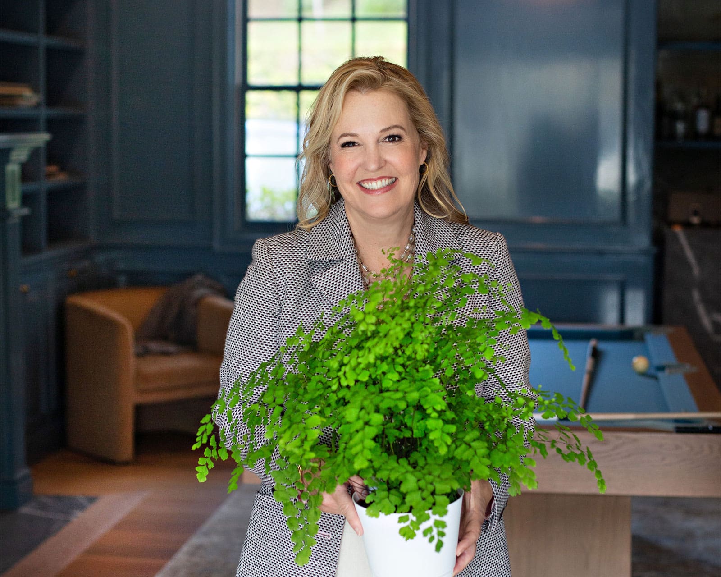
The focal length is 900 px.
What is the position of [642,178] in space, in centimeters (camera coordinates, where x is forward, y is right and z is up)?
(509, 159, 62)

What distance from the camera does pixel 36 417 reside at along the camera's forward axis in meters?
4.57

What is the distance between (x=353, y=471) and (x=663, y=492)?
4.75 feet

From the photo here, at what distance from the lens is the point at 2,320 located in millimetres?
3787

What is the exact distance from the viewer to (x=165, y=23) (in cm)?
532

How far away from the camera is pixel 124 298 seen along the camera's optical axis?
5.05 metres

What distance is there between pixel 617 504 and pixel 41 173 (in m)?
3.34

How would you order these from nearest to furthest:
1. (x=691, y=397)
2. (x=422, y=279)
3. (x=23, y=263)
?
(x=422, y=279)
(x=691, y=397)
(x=23, y=263)

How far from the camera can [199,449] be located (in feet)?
15.7

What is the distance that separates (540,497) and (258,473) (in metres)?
1.43

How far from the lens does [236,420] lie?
137 cm

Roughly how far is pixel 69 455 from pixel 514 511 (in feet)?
9.03

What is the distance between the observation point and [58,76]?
5.27 m

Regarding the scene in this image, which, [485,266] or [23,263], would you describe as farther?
[23,263]

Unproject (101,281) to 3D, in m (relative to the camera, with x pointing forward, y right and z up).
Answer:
(5.34, -1.53, 0.04)

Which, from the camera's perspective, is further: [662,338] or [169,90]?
[169,90]

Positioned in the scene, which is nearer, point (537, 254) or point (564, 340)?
point (564, 340)

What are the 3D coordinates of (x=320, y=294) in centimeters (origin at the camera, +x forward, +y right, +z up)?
(159, -7, -1)

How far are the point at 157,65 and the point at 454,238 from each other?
4102 mm

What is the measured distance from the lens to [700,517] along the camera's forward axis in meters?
3.93

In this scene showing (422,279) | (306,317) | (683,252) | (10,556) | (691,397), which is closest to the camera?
(422,279)

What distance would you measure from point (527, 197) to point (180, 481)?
8.16 ft

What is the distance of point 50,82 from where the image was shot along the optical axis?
529 cm
